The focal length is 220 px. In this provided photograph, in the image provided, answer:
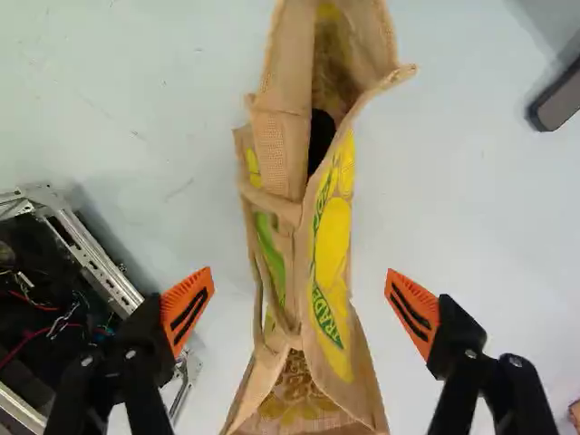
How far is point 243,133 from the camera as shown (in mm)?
413

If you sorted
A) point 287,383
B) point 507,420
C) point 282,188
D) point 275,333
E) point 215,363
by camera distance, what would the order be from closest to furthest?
1. point 507,420
2. point 282,188
3. point 275,333
4. point 287,383
5. point 215,363

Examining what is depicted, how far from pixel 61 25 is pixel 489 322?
117.1 cm

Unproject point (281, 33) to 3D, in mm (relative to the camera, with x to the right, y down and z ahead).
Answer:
(-11, -121, 135)

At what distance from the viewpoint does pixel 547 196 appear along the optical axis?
475 millimetres

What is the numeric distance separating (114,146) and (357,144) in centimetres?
49.5

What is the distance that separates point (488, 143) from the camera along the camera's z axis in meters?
0.436

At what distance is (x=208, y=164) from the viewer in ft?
1.473

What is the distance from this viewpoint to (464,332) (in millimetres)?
87

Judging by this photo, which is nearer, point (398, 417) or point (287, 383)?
point (287, 383)

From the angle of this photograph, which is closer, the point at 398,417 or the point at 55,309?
the point at 55,309

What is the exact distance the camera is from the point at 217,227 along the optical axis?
0.500 m

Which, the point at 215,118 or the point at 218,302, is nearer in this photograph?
the point at 215,118

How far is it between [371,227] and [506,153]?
12.21 inches

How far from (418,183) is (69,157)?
0.737 meters

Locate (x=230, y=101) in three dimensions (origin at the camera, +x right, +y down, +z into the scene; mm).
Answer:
(-126, -232, 406)

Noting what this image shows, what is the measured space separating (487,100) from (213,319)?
794 mm

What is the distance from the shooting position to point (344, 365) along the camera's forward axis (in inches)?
11.14

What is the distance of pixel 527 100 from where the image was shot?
40.6 centimetres

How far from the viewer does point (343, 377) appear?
0.262m

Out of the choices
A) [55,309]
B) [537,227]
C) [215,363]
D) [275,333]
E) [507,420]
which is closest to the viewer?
[507,420]

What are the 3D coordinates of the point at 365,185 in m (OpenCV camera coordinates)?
(0.144, -0.087, 0.465)

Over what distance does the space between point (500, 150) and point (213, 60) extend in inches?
23.09
